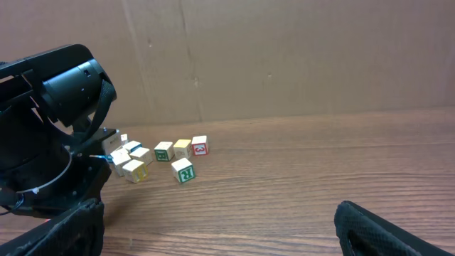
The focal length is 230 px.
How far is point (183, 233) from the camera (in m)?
0.31
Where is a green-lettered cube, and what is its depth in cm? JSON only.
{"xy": [182, 166], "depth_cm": 40.8}
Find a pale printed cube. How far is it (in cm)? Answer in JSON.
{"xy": [135, 170], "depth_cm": 42.2}
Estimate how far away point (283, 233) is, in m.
0.29
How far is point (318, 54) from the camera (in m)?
0.53
